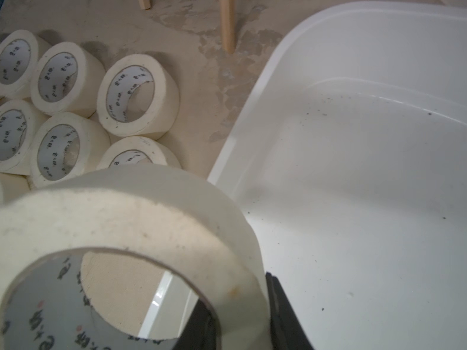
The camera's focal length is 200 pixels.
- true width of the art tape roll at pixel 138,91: 122 millimetres.
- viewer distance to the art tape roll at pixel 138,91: 332 millimetres.
